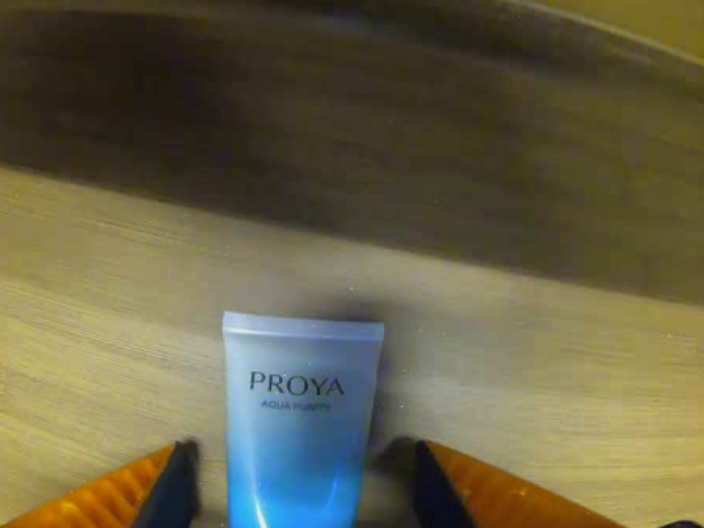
The spot at pixel 212,137 closer than 400 millimeters to the lens? Return JSON.
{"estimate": true}
depth from camera for the blue-and-white tube at 293,472
Measure in mm. Return JSON.
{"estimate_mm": 121}
Taking depth into account, what's the distance between the spot at pixel 500,97 and the blue-and-white tube at 293,472 (mm)? Return JSON.
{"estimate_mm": 164}
Depth estimate for the spot at pixel 162,108, please. Measure in mm. Return JSON.
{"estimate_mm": 167}
Need depth of the spot at pixel 406,49 from the camera. Measure in mm. Return JSON.
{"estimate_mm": 184}
Which is closer to where the photo was taken from, the spot at pixel 500,97 or the spot at pixel 574,461? Return JSON.
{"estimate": "spot at pixel 574,461"}
Estimate depth: the spot at pixel 494,520. Measure in mm. Return JSON.
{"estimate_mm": 101}
depth of the spot at pixel 218,292
Measure in mm. Return JSON.
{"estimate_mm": 154}
